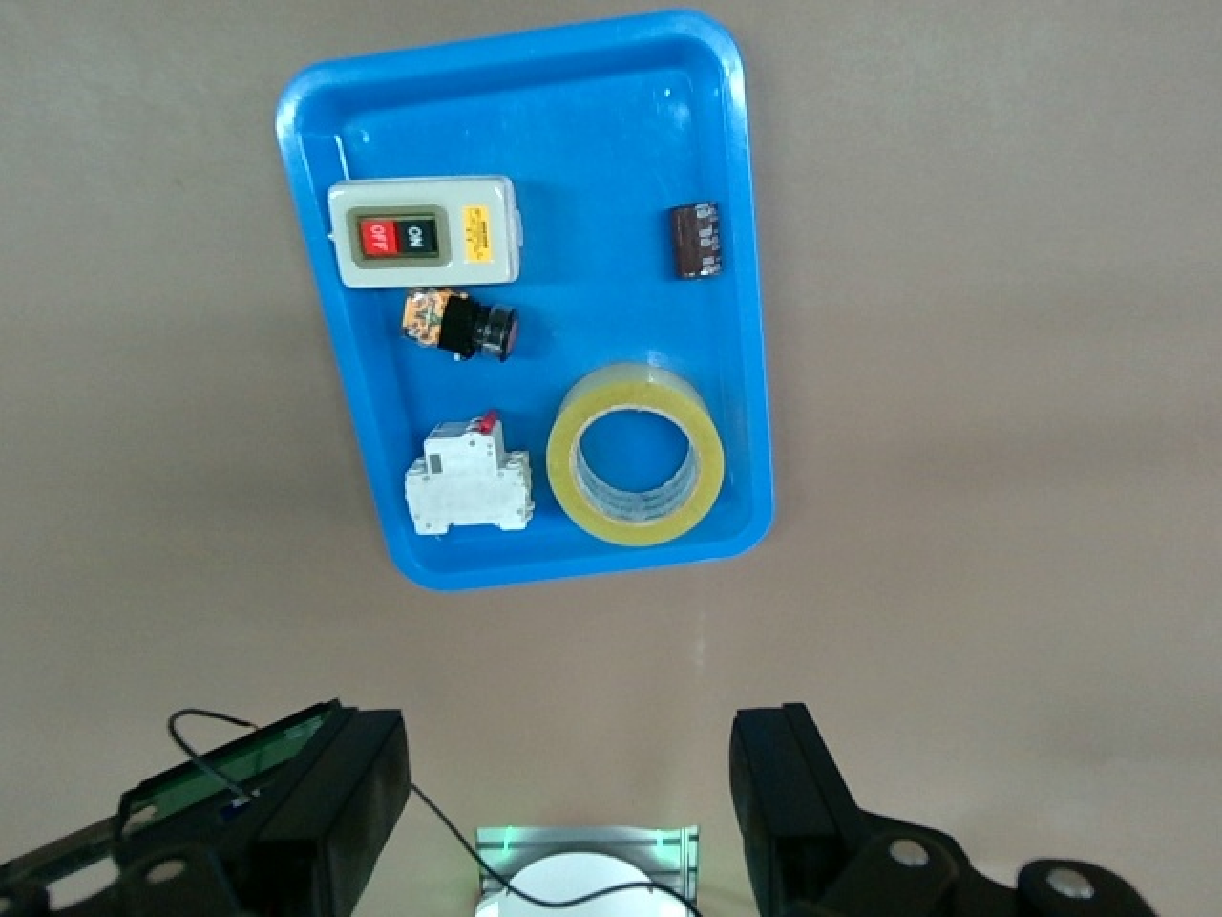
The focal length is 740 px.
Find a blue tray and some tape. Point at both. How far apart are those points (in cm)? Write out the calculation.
Blue tray: pixel (613, 123), depth ≈ 43.7 cm
Tape: pixel (621, 516), depth ≈ 48.6 cm
Gap across the image ≈ 23.7 cm
Depth gap = 48.6 - 43.7 = 4.9 cm
Straight-line distance = sqrt(gap across the image^2 + depth gap^2) = sqrt(23.7^2 + 4.9^2) = 24.2 cm
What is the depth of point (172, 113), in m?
0.435
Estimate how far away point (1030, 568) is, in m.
0.547
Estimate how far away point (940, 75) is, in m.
0.430
